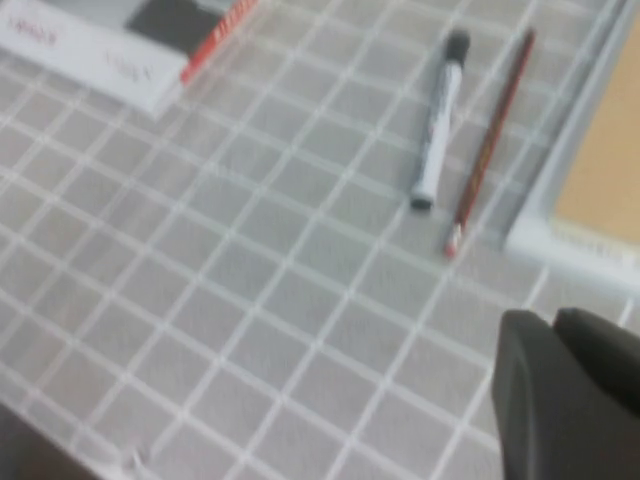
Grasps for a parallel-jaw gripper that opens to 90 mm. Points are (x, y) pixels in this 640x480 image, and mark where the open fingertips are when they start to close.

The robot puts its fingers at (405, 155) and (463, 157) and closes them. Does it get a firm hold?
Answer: Yes

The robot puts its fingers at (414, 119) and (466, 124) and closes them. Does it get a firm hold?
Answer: Yes

